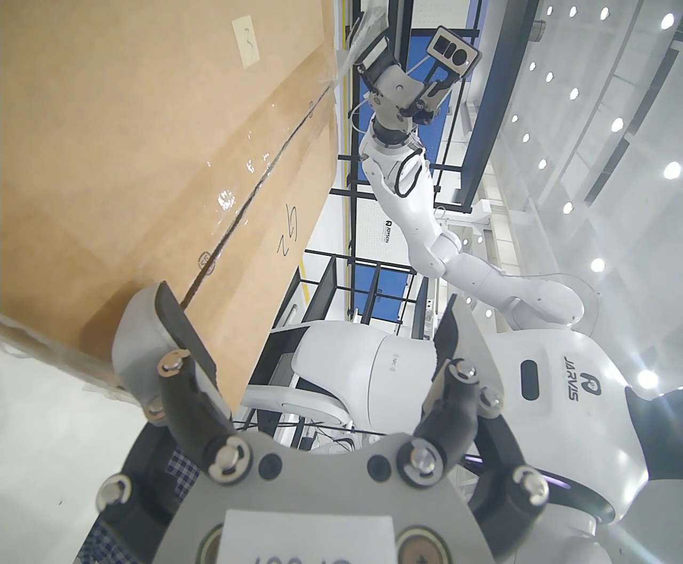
The spot at pixel x=390, y=73 vs the spot at pixel x=164, y=339: is the first one farther from the camera? True or false? Answer: True
Camera-wise, the spot at pixel x=332, y=546 or the spot at pixel x=595, y=255, which is closer? Answer: The spot at pixel x=332, y=546
Which is farther out, the spot at pixel x=559, y=57 or the spot at pixel x=514, y=46? Answer: The spot at pixel x=559, y=57
What's the z-distance of the spot at pixel x=330, y=299 from the camera? Answer: Approximately 1.970 meters
